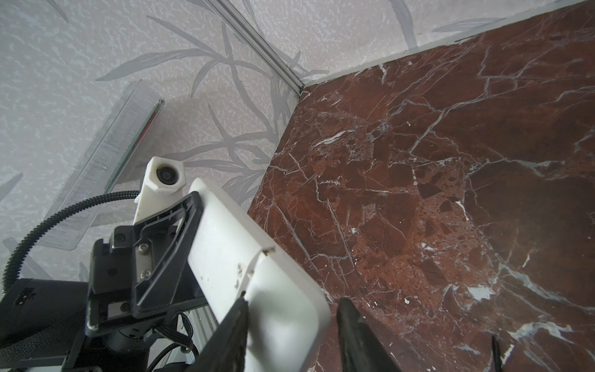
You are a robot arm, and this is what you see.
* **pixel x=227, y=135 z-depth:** 26.3 in
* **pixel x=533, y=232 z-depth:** 8.7 in
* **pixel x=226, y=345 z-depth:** 2.7 in
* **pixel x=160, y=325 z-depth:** 7.3 in
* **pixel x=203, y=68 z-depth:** 23.4 in
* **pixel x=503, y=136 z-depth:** 10.6 in
